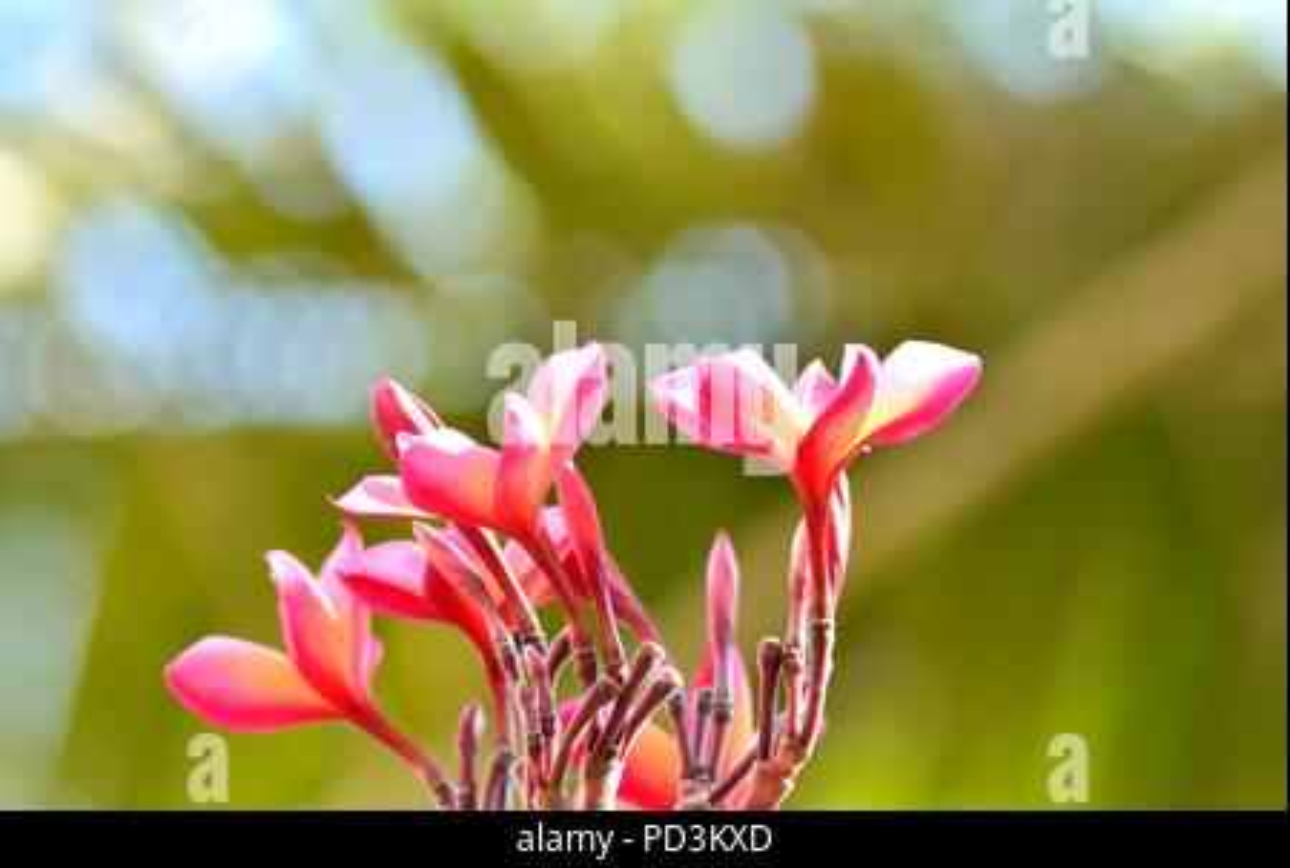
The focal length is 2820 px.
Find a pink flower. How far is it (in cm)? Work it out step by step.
Position in the image: (815, 405)
Opposite edges: (669, 419), (970, 391)
Span in the image = sqrt((970 - 669)**2 + (419 - 391)**2) = 302 px
Physical span ~ 6.6 cm
Distance = focal length * physical span / span in the image = 2820 * 6.6 / 302 = 61.6 cm
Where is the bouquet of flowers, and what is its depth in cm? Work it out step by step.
Position in the image: (563, 560)
Opposite edges: (190, 709), (976, 382)
Span in the image = sqrt((976 - 190)**2 + (709 - 382)**2) = 851 px
Physical span ~ 18.5 cm
Distance = focal length * physical span / span in the image = 2820 * 18.5 / 851 = 61.3 cm
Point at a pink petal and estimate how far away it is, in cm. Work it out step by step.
Position in the image: (548, 428)
Opposite edges: (508, 511), (589, 345)
Span in the image = sqrt((589 - 508)**2 + (511 - 345)**2) = 185 px
Physical span ~ 3.9 cm
Distance = focal length * physical span / span in the image = 2820 * 3.9 / 185 = 59.4 cm
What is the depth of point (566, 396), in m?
0.599
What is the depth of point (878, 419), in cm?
61.8
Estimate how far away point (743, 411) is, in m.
0.609
